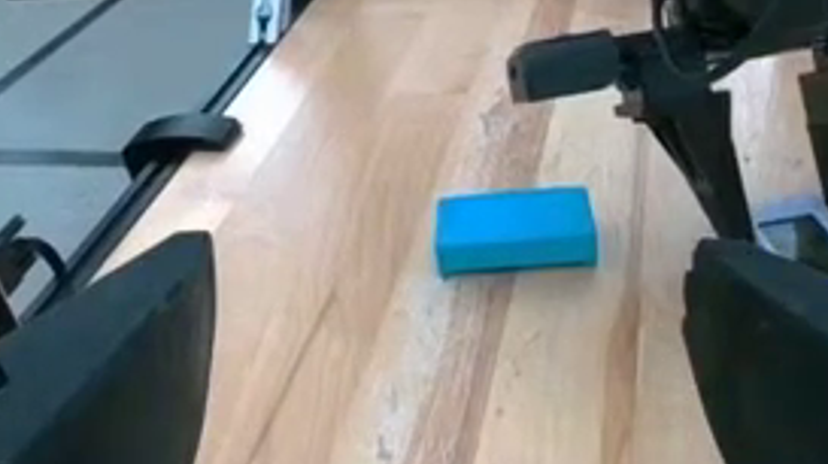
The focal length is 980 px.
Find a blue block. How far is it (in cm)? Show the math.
Location: (504, 232)
Edges: (437, 236), (591, 225)
Span in the image = sqrt((591 - 437)**2 + (236 - 225)**2) = 154 px
Physical span ~ 6.0 cm
Distance = focal length * physical span / span in the image = 980 * 6.0 / 154 = 38.2 cm
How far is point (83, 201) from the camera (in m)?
2.103
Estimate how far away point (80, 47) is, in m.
2.954
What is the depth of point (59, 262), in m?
0.431
